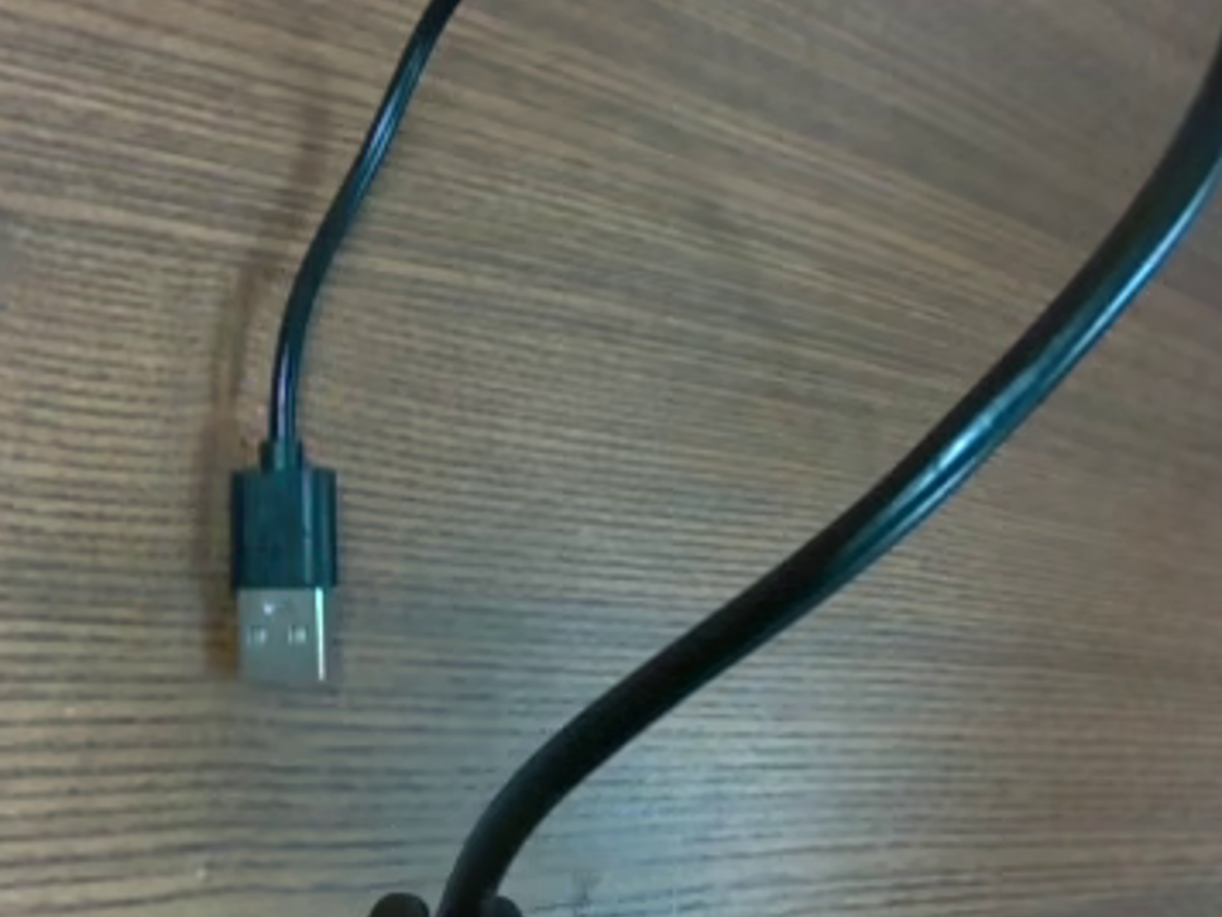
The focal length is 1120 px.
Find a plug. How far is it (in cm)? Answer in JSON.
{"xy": [290, 489], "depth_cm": 15.1}
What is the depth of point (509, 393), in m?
0.178
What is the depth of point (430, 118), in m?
0.173
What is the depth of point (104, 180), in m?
0.146
